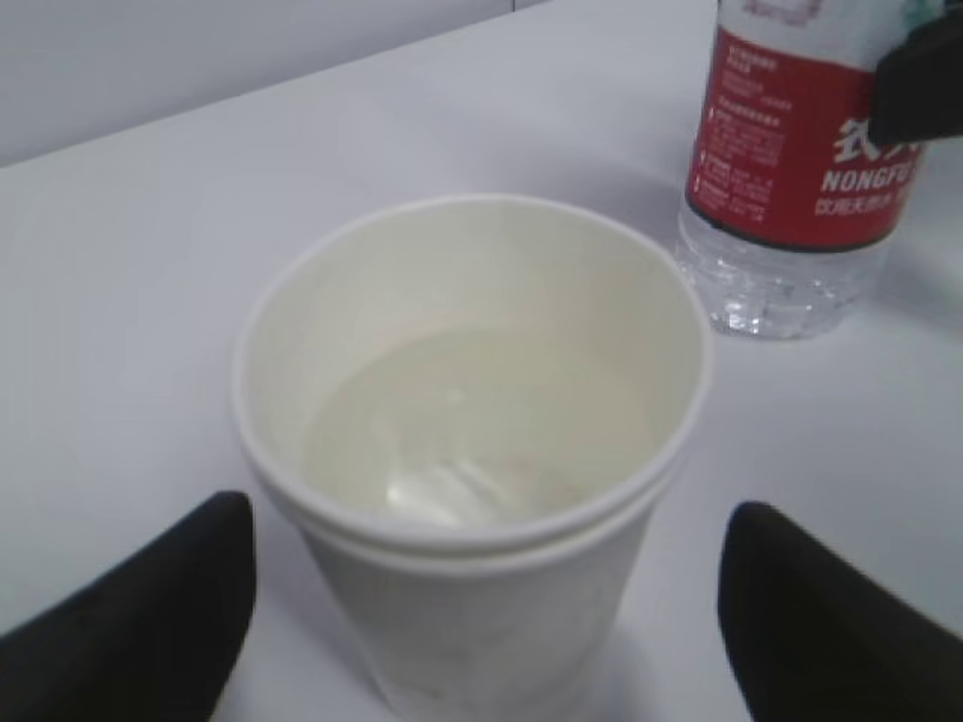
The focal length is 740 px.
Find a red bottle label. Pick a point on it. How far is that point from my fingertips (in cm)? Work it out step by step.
Where the fingertips would meet: at (495, 531), depth ≈ 12.0 cm
Red bottle label: at (790, 173), depth ≈ 19.8 cm
Ahead = object depth - fingertip depth = 19.8 - 12.0 = 7.8 cm
Right of the fingertips ≈ 8.0 cm
Down from the fingertips ≈ -7.5 cm
Distance = sqrt(ahead^2 + right^2 + down^2) = sqrt(7.8^2 + 8.0^2 + (-7.5)^2) = 13.5 cm
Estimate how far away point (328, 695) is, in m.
0.15
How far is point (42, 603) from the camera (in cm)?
16.5
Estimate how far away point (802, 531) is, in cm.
10.6
